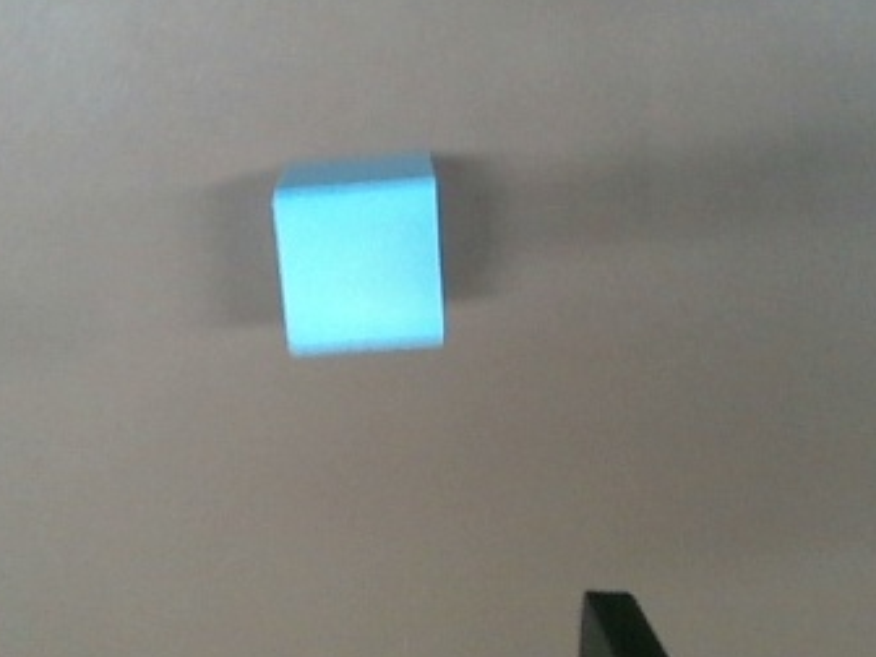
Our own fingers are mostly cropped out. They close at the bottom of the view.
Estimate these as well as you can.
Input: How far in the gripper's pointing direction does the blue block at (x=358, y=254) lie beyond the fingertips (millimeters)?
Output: 208 mm.
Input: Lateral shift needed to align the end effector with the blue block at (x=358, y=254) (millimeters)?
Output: Right: 14 mm.
